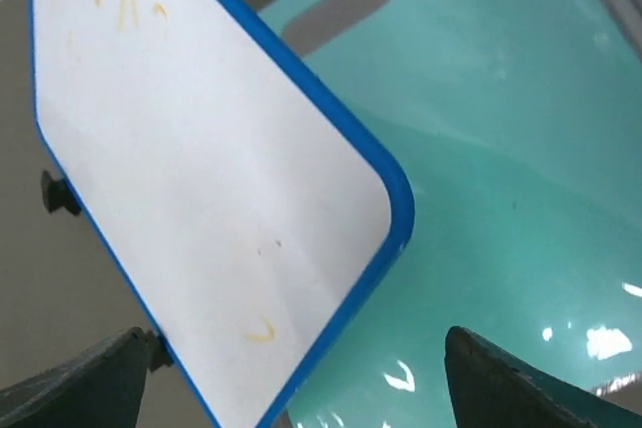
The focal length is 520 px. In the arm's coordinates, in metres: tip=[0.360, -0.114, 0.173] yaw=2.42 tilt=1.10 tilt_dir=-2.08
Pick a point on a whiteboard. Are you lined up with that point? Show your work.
Whiteboard: pixel (251, 214)
Spot straight below the gripper: (409, 353)
Error right in the image ≈ -0.039 m
Error up in the image ≈ 0.052 m
Image right, in the arm's axes = (cos(yaw), sin(yaw)) = (cos(2.42), sin(2.42)) = (-0.751, 0.661)
Image up, in the arm's axes = (-sin(yaw), cos(yaw)) = (-0.661, -0.751)
Move = error right × image right + error up × image up = -0.039 × (-0.751, 0.661) + 0.052 × (-0.661, -0.751) = (-0.005, -0.065) m
New position = tip + move = (0.360, -0.114) + (-0.005, -0.065) = (0.355, -0.179) m
Distance to move = √((-0.005)² + (-0.065)²) = 0.065 m
Lined up (within 0.02 m)? 0.065 ≥ 0.02, so no
